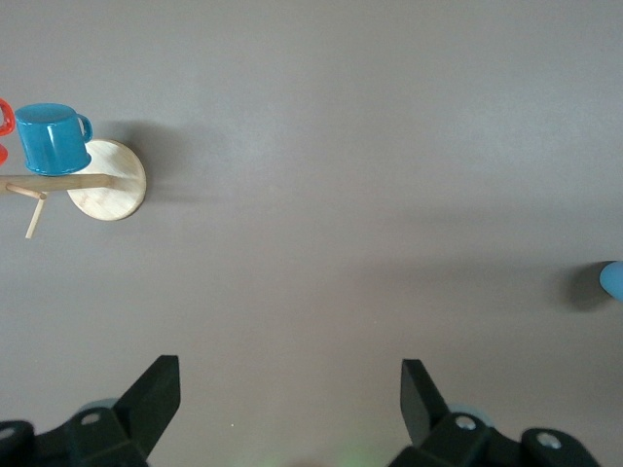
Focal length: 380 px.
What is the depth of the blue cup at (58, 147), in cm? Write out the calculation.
Actual span ≈ 9.2 cm
Edges: (49, 103), (64, 174)
Apparent span = √((64 - 49)² + (174 - 103)²) = 73 px
Distance = focal length × actual span / apparent span = 380 × 9.2 / 73 = 47.9 cm
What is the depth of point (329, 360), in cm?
66.0
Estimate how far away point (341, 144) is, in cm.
59.6
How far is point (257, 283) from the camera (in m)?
0.64
